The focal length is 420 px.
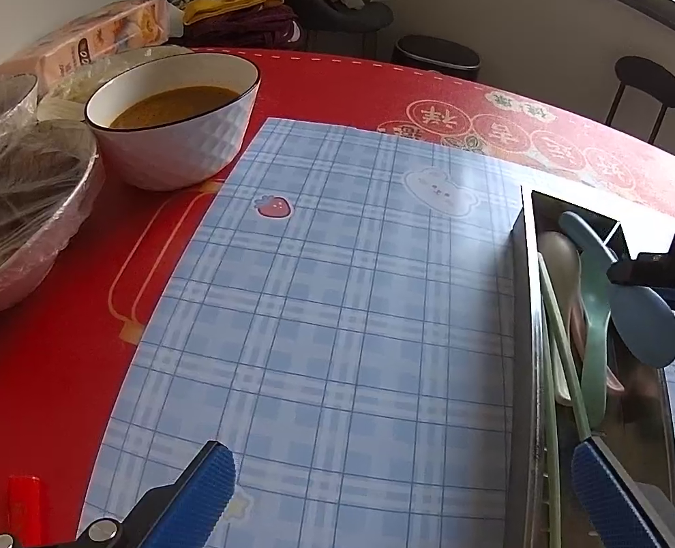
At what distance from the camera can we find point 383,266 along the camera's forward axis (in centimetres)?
27.9

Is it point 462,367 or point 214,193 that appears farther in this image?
point 214,193

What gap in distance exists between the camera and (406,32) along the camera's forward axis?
3.520 feet

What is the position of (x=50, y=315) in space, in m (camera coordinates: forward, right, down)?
(0.237, -0.198, 0.021)

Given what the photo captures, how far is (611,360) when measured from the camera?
0.233m

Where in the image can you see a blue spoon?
(643, 322)

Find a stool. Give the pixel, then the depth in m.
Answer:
[650,86], 0.906 m

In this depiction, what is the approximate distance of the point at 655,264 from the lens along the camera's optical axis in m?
0.174

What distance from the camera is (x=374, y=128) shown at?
1.314 ft

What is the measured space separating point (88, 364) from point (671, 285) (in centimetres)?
33.2

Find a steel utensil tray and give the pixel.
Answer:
(523, 345)

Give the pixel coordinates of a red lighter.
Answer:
[26,506]

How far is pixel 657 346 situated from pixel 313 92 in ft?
1.365

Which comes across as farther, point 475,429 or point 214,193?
point 214,193

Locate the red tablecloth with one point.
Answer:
[29,345]

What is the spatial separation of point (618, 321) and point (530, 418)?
0.292 feet

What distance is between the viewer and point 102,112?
301 mm

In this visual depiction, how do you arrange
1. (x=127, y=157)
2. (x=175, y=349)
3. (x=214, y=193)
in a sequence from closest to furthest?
(x=175, y=349) < (x=127, y=157) < (x=214, y=193)

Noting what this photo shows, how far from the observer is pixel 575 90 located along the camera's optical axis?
1.066 meters

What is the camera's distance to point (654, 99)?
0.967 metres

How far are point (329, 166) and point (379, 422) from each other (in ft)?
0.728

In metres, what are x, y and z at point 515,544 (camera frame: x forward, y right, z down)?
(0.143, 0.075, 0.118)
